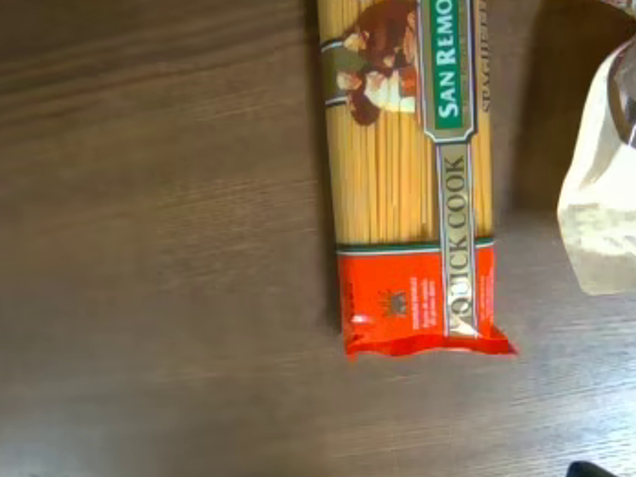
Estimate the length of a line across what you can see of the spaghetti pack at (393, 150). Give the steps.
Actual span ~ 7.9 cm
Edge pixels: (329, 155), (488, 144)
Span in the image = sqrt((488 - 329)**2 + (155 - 144)**2) = 159 px
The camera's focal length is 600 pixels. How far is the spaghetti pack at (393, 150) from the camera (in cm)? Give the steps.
Depth = focal length * actual span / span in the image = 600 * 7.9 / 159 = 29.8 cm
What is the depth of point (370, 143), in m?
0.299
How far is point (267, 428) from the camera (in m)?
0.371
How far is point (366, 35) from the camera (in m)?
0.290
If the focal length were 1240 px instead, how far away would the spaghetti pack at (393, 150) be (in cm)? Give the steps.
Depth = focal length * actual span / span in the image = 1240 * 7.9 / 159 = 61.6 cm
